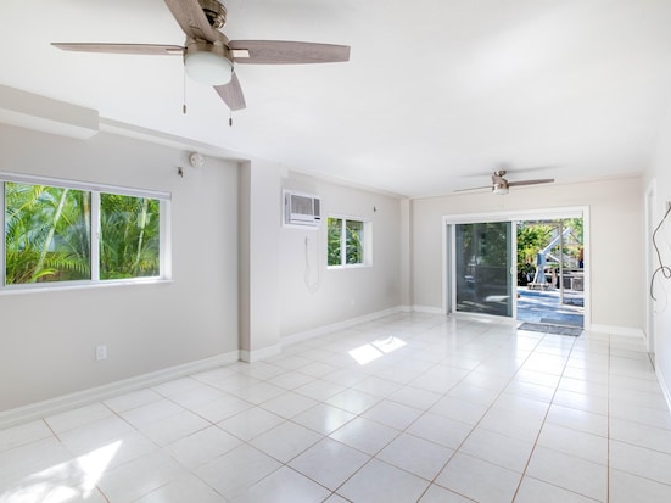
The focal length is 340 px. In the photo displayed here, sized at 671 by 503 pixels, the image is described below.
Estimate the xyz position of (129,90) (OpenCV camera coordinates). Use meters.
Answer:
(-1.46, -1.14, 2.50)

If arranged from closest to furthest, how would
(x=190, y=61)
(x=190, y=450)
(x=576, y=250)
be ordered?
1. (x=190, y=61)
2. (x=190, y=450)
3. (x=576, y=250)

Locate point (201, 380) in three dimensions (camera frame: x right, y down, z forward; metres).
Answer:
(-1.41, 1.36, 3.68)

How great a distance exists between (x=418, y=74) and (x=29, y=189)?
127 inches

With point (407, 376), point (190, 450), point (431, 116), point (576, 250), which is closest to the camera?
point (190, 450)

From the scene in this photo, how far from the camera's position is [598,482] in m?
1.96

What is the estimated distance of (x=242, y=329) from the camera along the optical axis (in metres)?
4.36

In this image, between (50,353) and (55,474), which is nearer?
(55,474)

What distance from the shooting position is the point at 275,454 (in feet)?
7.60

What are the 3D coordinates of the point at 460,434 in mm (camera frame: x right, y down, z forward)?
(928, 1348, 2518)

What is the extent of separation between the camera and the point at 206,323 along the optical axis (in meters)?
4.03

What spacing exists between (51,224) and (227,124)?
68.6 inches

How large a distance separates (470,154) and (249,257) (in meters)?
2.93

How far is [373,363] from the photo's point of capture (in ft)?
13.6

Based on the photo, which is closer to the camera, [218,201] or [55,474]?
[55,474]

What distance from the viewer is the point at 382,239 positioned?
22.7ft

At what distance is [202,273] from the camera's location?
400 cm

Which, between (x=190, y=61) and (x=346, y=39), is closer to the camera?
(x=190, y=61)

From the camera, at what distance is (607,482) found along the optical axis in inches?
77.2

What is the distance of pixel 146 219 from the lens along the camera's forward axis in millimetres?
3683

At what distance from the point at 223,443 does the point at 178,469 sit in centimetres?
34

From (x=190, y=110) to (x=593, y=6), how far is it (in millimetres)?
2680

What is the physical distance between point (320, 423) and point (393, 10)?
2757 millimetres
